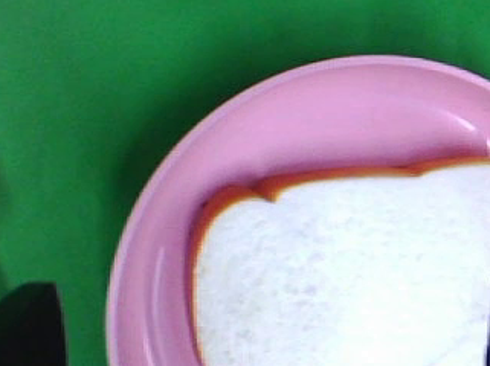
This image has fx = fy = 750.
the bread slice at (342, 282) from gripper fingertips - 0.181 m
